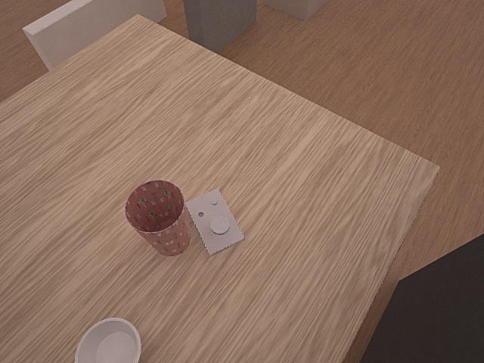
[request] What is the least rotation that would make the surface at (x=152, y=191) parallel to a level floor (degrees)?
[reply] 87°.
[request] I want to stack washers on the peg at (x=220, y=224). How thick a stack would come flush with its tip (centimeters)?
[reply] 0.9 centimeters.
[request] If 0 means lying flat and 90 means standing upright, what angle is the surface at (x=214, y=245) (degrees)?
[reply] 0°.
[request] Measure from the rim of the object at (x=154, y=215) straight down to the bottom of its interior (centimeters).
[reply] 13.9 centimeters.
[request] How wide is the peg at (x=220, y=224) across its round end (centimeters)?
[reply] 3.8 centimeters.
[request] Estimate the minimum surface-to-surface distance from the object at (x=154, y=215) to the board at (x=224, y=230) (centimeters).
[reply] 1.3 centimeters.
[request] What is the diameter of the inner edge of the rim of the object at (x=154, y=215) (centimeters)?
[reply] 9.2 centimeters.
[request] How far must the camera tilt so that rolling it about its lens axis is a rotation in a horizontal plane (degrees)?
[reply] 31°.
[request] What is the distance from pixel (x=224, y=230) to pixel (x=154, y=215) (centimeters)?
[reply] 13.6 centimeters.
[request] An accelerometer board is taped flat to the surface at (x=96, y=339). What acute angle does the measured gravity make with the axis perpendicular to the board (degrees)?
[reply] 68°.
